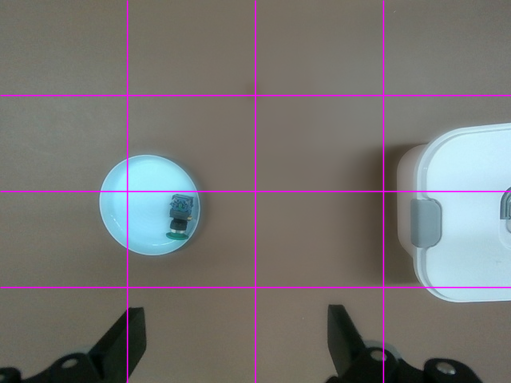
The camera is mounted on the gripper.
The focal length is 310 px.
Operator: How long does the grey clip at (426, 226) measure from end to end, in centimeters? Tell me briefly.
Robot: End to end, the grey clip at (426, 226) spans about 6.8 centimetres.
